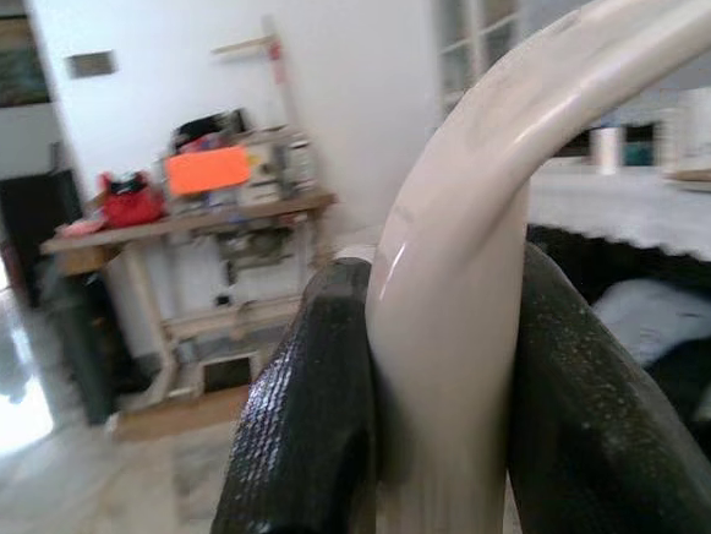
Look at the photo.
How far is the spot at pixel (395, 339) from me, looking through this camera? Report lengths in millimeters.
63 millimeters

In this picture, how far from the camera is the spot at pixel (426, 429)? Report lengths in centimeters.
6.8 centimeters

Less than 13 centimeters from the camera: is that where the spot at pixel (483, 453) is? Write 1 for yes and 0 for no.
1

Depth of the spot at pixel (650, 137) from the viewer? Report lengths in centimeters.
102.9 centimeters

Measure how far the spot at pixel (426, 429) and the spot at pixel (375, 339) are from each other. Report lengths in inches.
0.6 inches

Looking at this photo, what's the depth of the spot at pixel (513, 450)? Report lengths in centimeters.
6.7 centimeters

